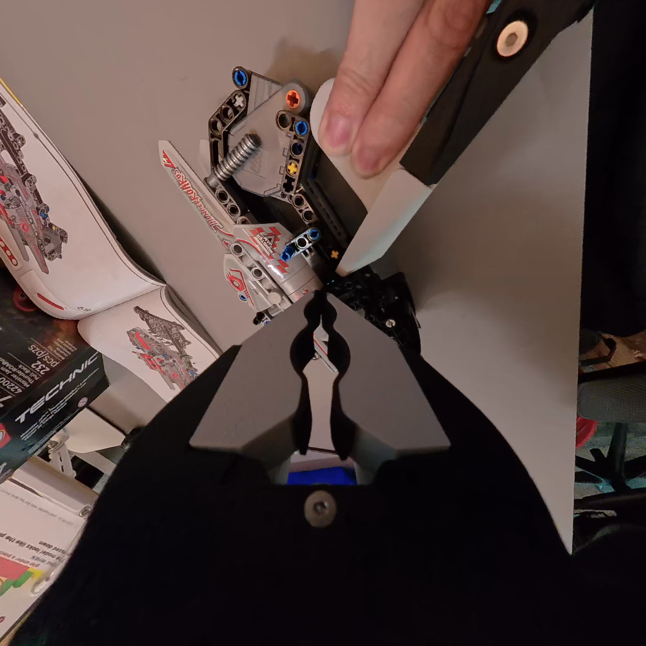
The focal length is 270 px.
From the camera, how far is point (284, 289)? The z-distance from the camera to point (284, 289) is 15.1 centimetres.
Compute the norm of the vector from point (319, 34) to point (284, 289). The segment joining point (319, 34) and point (284, 289) has a length of 13.0 centimetres.
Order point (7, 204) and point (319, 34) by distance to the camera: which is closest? Looking at point (7, 204) and point (319, 34), the camera sits closer to point (319, 34).
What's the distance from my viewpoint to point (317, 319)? The range from the camera to point (317, 319) is 12.7 centimetres.
